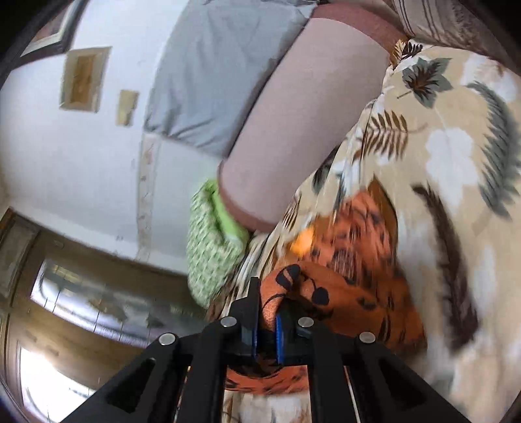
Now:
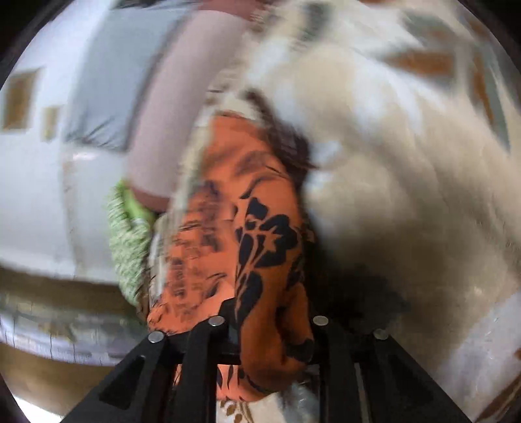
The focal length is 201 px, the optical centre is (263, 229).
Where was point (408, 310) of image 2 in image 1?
on the gripper
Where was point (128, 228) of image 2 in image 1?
[219, 242]
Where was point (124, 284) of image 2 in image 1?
[197, 288]
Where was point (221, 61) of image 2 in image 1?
[360, 92]
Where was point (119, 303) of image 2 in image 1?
[178, 290]
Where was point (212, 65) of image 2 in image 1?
[350, 94]
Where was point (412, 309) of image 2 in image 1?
on the gripper
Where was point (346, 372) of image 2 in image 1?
on the gripper
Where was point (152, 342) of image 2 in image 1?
on the gripper
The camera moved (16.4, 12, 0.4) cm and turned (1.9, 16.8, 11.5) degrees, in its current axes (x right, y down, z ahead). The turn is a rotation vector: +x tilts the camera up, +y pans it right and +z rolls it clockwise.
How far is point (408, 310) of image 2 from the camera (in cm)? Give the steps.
Match in image 1: it moves with the camera, so can't triangulate
Estimated depth ≈ 7.2 cm
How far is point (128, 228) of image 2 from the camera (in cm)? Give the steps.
Match in image 1: (219, 242)
Lens distortion: too large to triangulate
Estimated depth ≈ 60.7 cm
